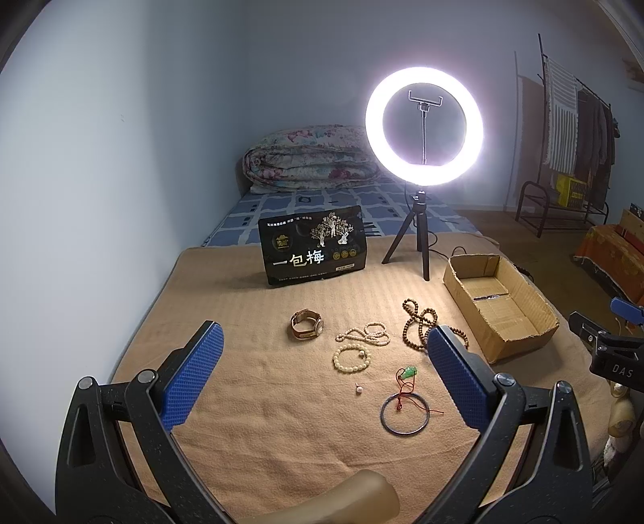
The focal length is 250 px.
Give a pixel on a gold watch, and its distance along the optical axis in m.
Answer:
[306, 325], 0.446 m

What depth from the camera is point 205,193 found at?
0.82 meters

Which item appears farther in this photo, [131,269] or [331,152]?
[331,152]

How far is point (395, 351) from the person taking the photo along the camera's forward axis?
1.247ft

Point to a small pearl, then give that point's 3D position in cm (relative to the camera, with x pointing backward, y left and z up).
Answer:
[358,389], at (-31.8, -5.2, -19.4)

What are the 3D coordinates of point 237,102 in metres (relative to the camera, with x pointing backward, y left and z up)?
(-1.116, 0.464, 0.827)

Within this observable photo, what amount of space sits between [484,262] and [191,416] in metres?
0.67

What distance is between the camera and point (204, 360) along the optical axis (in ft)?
0.29

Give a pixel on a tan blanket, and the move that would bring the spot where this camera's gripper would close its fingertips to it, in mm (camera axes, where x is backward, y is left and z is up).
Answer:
(250, 403), offset (-173, 105, -182)

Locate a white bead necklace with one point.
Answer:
(367, 333)

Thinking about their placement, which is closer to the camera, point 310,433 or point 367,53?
point 310,433

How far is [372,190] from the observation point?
1.24m

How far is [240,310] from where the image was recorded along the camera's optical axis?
0.48 m

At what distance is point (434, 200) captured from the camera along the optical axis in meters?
1.09

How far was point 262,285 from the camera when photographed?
1.808ft

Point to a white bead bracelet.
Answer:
(351, 358)

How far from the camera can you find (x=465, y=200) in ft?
6.04

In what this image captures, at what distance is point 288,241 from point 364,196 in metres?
0.72

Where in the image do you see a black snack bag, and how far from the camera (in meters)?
(316,252), 0.545 meters

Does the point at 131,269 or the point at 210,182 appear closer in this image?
the point at 131,269

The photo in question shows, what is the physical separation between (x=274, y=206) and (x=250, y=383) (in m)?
0.85

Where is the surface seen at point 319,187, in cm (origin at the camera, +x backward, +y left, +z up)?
(-125.0, 1.4, 34.4)

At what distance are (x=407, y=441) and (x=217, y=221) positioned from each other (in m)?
0.96
